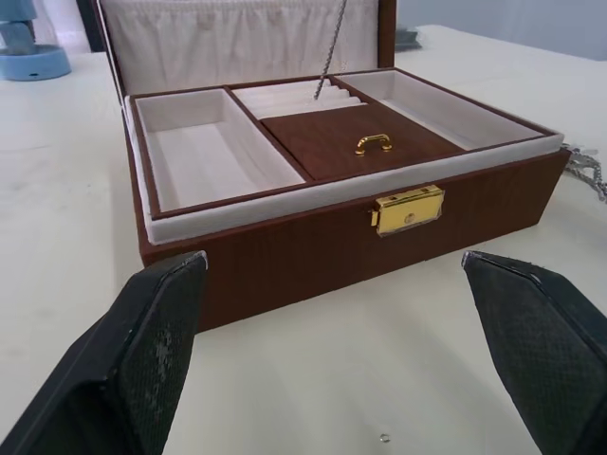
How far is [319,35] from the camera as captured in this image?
304 millimetres

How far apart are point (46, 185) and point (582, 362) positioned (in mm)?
322

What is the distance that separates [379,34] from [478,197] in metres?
0.20

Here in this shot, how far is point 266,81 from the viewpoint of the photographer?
275 mm

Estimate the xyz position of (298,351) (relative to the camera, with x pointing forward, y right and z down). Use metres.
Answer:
(0.157, -0.003, 0.052)

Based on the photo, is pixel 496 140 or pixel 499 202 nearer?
pixel 499 202

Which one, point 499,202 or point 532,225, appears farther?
point 532,225

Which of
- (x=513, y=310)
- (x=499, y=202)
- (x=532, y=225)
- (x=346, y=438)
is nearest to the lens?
(x=513, y=310)

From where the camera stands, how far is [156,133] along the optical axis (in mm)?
254

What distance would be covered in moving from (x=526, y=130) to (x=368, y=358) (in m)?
0.16

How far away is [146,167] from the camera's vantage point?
0.547ft

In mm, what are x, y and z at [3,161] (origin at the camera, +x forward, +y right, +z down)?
(302, -249, -54)

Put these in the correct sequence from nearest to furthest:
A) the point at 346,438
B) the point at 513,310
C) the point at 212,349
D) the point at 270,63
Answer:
the point at 513,310 < the point at 346,438 < the point at 212,349 < the point at 270,63

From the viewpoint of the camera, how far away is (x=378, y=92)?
0.31 m

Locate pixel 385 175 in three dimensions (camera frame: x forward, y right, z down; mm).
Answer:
(162, 35, -22)

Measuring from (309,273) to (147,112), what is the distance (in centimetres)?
16.5

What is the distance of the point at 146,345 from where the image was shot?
2.50 inches

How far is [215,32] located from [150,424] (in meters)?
0.28

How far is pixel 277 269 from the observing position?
0.16 m

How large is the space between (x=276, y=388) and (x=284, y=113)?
0.16 meters

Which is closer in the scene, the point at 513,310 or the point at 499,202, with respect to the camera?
the point at 513,310

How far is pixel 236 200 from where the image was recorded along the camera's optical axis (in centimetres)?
14.3

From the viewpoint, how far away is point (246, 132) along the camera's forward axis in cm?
22.2
